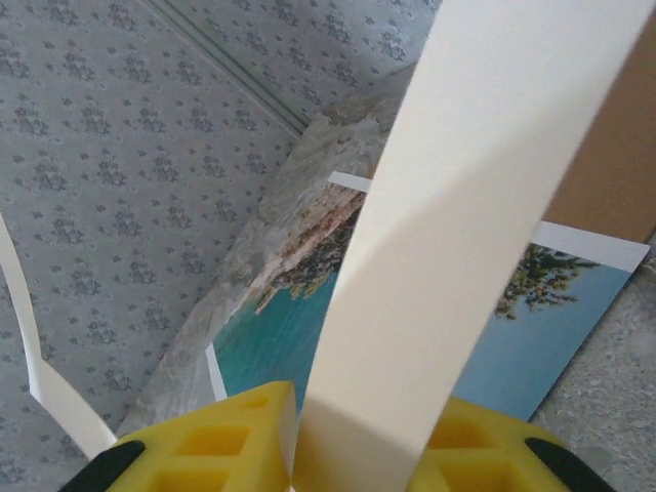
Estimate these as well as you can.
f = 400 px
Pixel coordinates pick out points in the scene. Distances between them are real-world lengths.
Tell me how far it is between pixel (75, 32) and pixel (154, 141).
0.198 metres.
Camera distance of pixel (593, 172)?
0.238 metres.
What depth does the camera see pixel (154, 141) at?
0.699 metres.
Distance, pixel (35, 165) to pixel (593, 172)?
0.718 metres.
